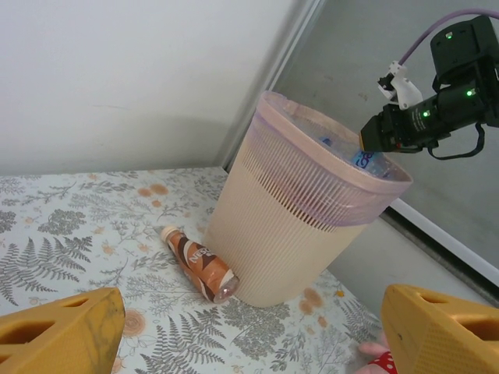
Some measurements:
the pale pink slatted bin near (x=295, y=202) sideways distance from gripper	right: 6 centimetres
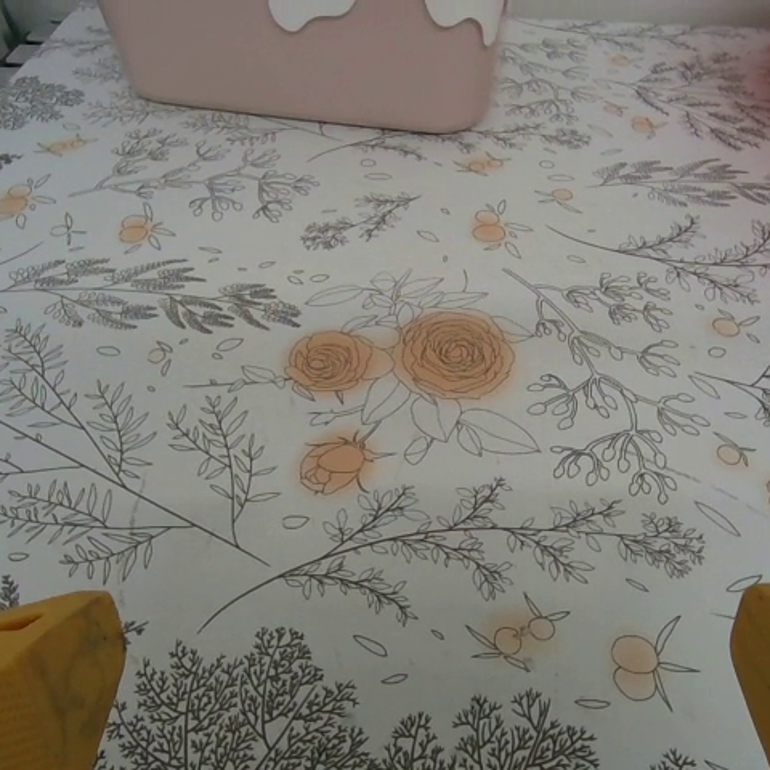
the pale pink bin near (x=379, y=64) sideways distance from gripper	left: 2 centimetres
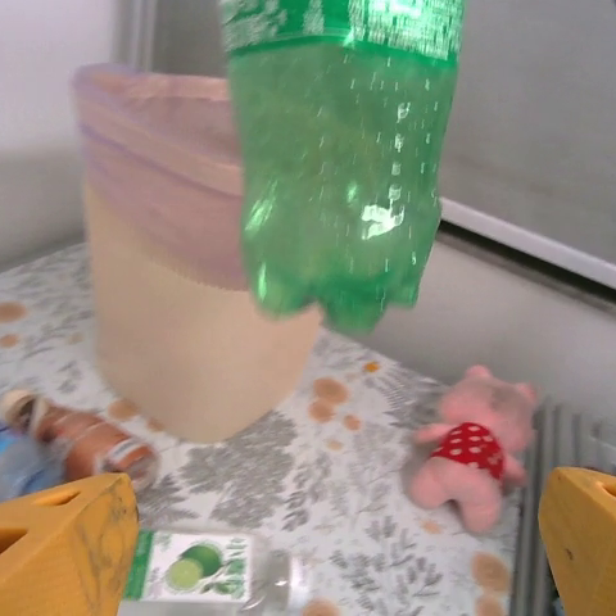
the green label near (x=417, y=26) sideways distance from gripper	right: 2 centimetres
